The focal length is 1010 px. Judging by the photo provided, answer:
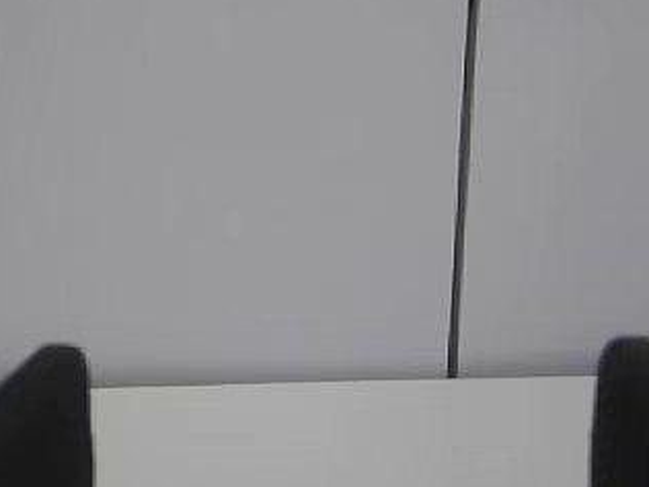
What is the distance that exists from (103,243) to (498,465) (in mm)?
251

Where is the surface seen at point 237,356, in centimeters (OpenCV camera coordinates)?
(-5.3, 6.8, 62.6)

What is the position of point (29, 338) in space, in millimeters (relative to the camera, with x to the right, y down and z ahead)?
(-177, 56, 619)

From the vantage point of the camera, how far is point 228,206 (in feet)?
1.915

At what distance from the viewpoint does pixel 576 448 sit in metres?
0.551

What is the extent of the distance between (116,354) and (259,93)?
188mm

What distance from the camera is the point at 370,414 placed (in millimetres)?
583

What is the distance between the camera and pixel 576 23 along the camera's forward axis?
53.9 cm

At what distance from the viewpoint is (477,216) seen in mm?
591

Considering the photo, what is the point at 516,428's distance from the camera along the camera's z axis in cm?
56.8

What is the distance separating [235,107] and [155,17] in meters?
0.067

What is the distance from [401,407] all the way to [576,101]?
19.8cm

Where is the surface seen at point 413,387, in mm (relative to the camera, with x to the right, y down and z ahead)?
(52, 82, 603)

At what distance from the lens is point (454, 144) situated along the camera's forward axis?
0.570 metres

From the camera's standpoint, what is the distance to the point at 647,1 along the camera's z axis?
0.534 m

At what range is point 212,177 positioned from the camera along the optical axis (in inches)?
22.66

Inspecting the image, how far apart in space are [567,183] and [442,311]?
0.107 m

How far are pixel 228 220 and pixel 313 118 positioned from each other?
8.0 cm
